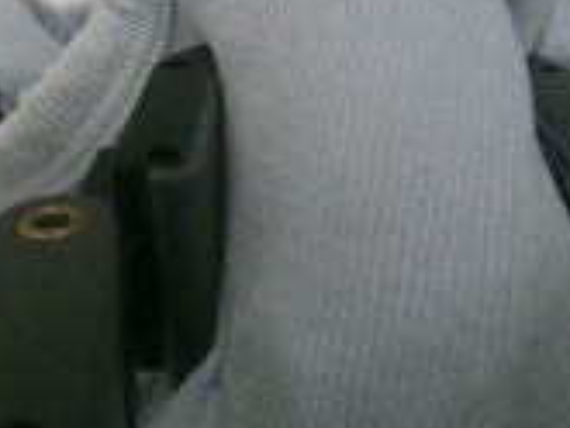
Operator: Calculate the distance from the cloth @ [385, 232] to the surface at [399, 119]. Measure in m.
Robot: Close to 0.014 m.
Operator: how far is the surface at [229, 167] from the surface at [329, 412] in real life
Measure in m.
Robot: It's about 0.032 m.
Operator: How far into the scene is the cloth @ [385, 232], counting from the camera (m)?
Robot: 0.079 m or so.
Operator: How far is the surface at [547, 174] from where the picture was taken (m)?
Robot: 0.086 m from the camera.
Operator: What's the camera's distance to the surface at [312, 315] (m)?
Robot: It's roughly 0.079 m from the lens.
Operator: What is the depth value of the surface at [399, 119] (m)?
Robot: Roughly 0.084 m from the viewpoint.
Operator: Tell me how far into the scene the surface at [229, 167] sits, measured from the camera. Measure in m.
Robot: Roughly 0.091 m from the viewpoint.
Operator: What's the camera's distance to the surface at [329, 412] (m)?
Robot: I'd say 0.075 m.
